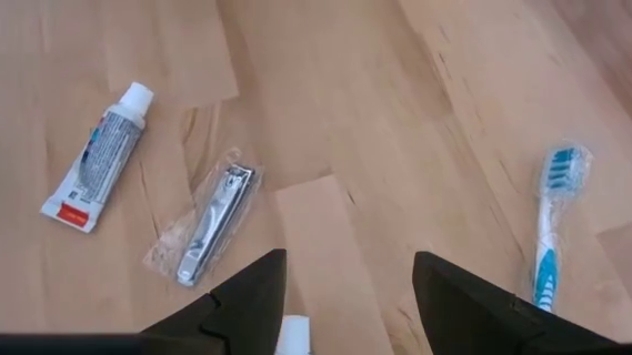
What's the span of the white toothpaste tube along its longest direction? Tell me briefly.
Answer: Estimated 0.100 metres.
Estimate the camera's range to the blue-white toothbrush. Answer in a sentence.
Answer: The depth is 0.213 metres.
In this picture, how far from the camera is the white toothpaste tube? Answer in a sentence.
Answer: I'd estimate 0.228 metres.
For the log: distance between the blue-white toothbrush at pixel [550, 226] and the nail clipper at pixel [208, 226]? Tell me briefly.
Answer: ~0.204 metres
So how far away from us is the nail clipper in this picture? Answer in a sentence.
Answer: The depth is 0.218 metres.
